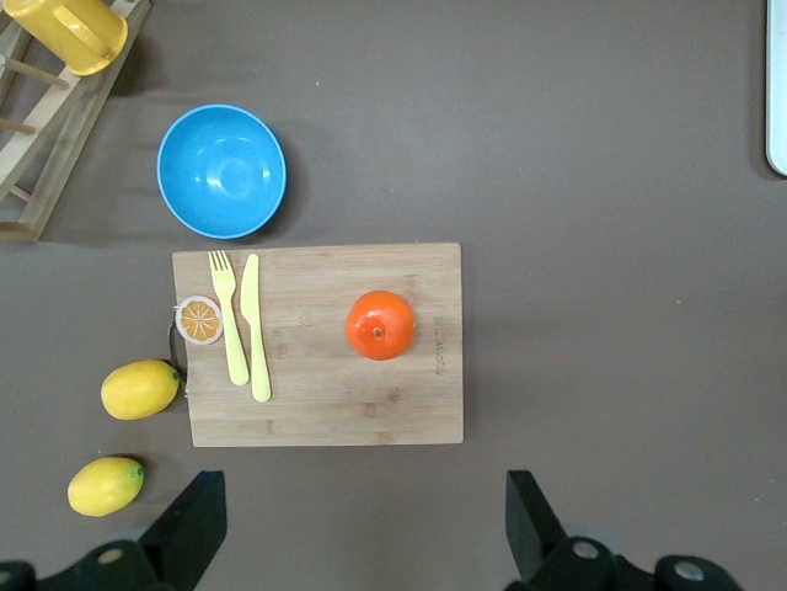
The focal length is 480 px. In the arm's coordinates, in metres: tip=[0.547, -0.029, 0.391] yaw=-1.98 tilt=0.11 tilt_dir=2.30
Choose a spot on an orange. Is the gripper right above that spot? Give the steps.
Orange: pixel (381, 320)
Where the gripper would land: (404, 293)
Offset right in the image ≈ -0.020 m
Offset up in the image ≈ -0.019 m
Image right, in the arm's axes = (cos(yaw), sin(yaw)) = (cos(-1.98), sin(-1.98)) = (-0.398, -0.917)
Image up, in the arm's axes = (-sin(yaw), cos(yaw)) = (0.917, -0.398)
Move = offset right · image right + offset up · image up = -0.020 · (-0.398, -0.917) + (-0.019) · (0.917, -0.398) = (-0.009, 0.026) m
New position = tip + move = (0.547, -0.029) + (-0.009, 0.026) = (0.538, -0.003) m
Length of the move = √((-0.009)² + 0.026²) = 0.028 m
Lined up (within 0.02 m)? 0.028 ≥ 0.02, so no
